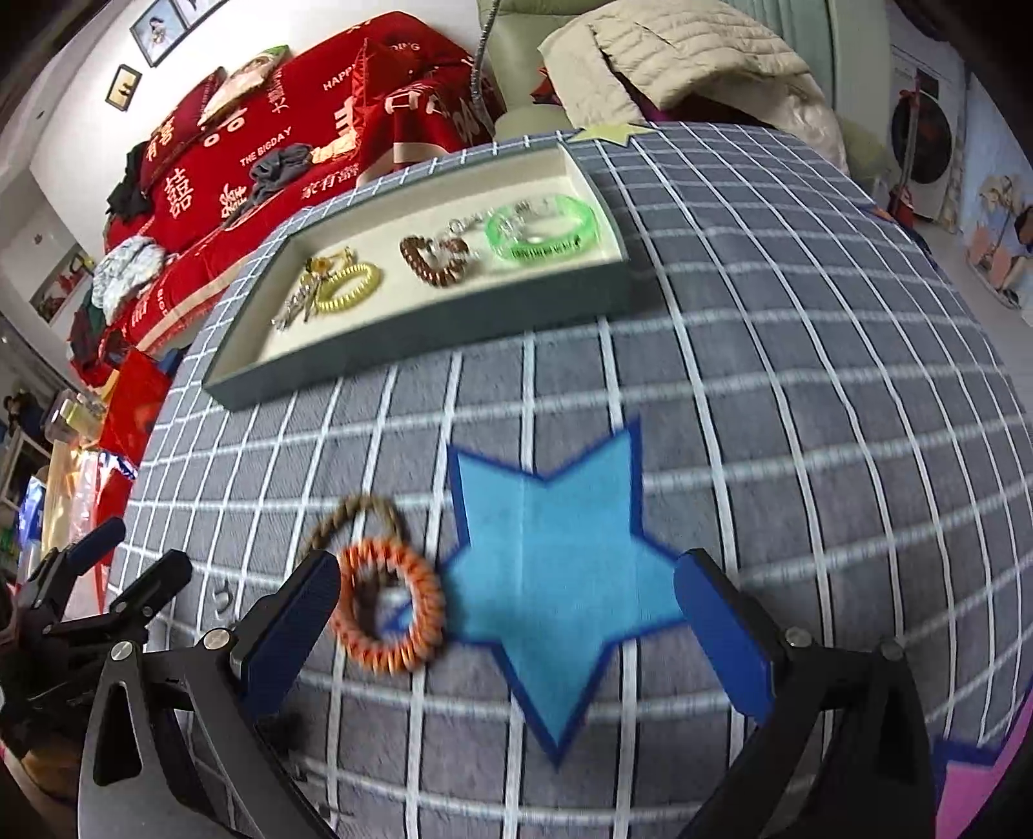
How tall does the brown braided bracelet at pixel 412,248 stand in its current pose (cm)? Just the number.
2.5
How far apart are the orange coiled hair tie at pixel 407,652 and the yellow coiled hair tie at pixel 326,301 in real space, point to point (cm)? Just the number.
25.6
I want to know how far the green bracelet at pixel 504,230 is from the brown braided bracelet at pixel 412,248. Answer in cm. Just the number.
6.3
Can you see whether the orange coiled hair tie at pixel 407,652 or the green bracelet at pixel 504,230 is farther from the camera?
green bracelet
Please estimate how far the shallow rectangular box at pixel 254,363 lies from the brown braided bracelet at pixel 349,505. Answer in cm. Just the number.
18.6
